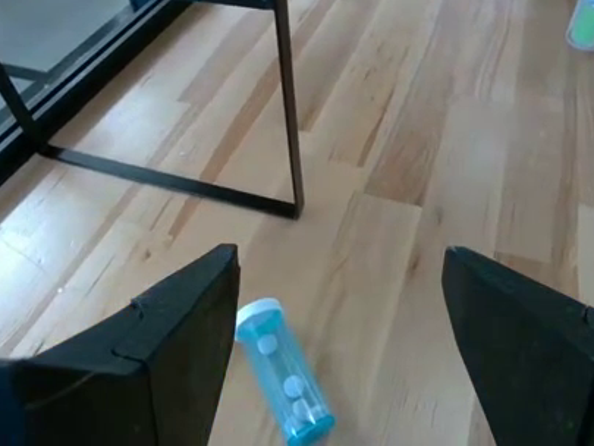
Prompt: sideways offset the blue bottle vs gripper
Use centimeters. A rough figure will do. Tell me briefly.
Response: It's 2 centimeters to the left.

Prompt: Looking down the gripper's axis, how far ahead of the tips is the blue bottle? Use centimeters. A rough figure will do. Tell me briefly.
Response: The blue bottle: 7 centimeters.

